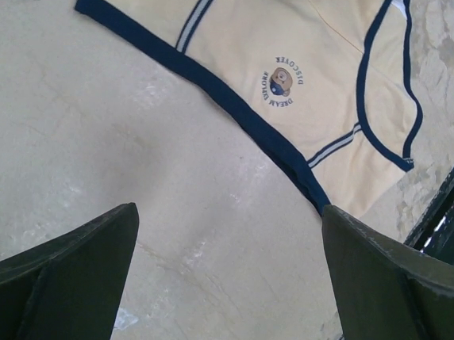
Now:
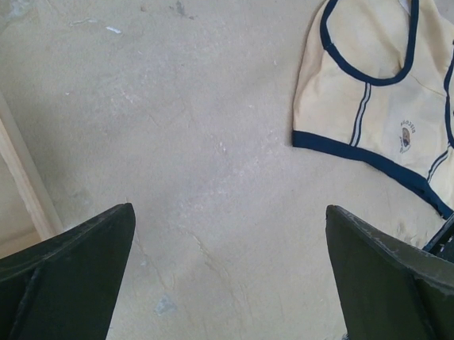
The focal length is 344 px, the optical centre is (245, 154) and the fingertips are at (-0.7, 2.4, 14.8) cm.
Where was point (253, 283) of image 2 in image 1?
[225, 271]
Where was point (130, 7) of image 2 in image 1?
out of view
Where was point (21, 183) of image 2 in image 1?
out of view
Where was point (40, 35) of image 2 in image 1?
out of view
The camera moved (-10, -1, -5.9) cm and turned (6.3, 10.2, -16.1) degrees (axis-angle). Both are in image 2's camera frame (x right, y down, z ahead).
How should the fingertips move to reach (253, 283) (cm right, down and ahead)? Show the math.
In image 1: (225, 271)
Lens distortion: small
With the camera's turn undone = (225, 271) rotated by (-6.3, -10.2, 16.1) degrees = (120, 300)
Parallax in x = 120 - 253 = -133 px
Pixels from centre = 120 - 245 = -125 px
Depth = (focal length · move right - pixels from centre · move ahead) / parallax = (344 · (-10) - (-125) · (-5.9)) / (-133) = (-3440 - 737.5) / (-133) = -4177.5 / (-133) = 31.4 cm
Right of the camera = (x - centre x) · depth / focal length = (253 - 245) · 31.4 / 344 = 0.7 cm
Down from the camera = (y - centre y) · depth / focal length = (283 - 154) · 31.4 / 344 = 11.8 cm
From the fingertips = (right, down, depth) - fingertips = (0.7, 11.8, 31.4) - (-0.7, 2.4, 14.8) = (1.4, 9.4, 16.6) cm
Between the fingers? no
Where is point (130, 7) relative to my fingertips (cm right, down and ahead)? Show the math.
In image 1: out of view, so can't triangulate
Depth by eye ≈ 24.4 cm
Right of the camera = (x - centre x) · depth / focal length = (130 - 245) · 24.4 / 344 = -8.2 cm
Down from the camera = (y - centre y) · depth / focal length = (7 - 154) · 24.4 / 344 = -10.4 cm
From the fingertips = (right, down, depth) - fingertips = (-8.2, -10.4, 24.4) - (-0.7, 2.4, 14.8) = (-7.5, -12.8, 9.6) cm
Between the fingers? no
